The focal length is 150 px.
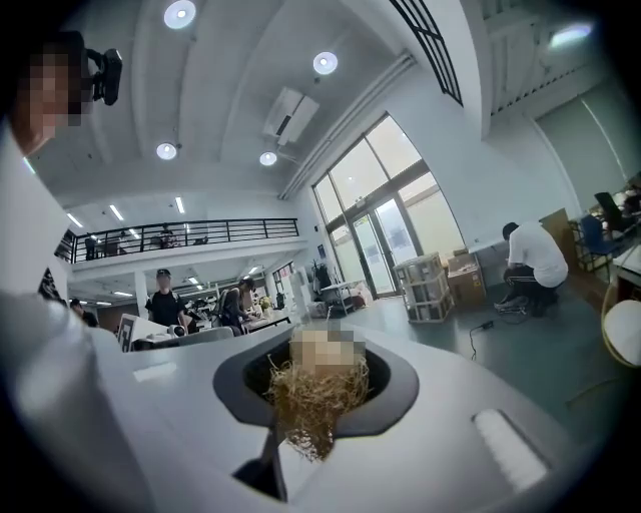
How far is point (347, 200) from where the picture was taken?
15.190 feet

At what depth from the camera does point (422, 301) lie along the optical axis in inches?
73.08

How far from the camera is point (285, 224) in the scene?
581.7 centimetres

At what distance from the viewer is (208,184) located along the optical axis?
13.658 feet

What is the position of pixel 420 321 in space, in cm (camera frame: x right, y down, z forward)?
(147.3, 102.5, 187.8)

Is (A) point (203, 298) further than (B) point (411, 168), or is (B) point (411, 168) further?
(A) point (203, 298)

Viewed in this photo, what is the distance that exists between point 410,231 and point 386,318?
6.706 ft

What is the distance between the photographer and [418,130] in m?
2.434

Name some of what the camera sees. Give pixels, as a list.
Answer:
- scrubber (312,392)

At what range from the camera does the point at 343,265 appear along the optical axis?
16.509 feet

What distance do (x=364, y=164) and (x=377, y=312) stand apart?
3.956 metres

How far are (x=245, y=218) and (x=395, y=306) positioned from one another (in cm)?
518.3

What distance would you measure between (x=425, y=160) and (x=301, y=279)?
17.488ft

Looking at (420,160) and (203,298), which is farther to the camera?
(203,298)

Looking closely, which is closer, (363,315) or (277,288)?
(363,315)

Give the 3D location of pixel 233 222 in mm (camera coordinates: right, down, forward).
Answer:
(-2855, -949, 4597)

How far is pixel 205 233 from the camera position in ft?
13.317

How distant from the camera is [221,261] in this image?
13.596 feet
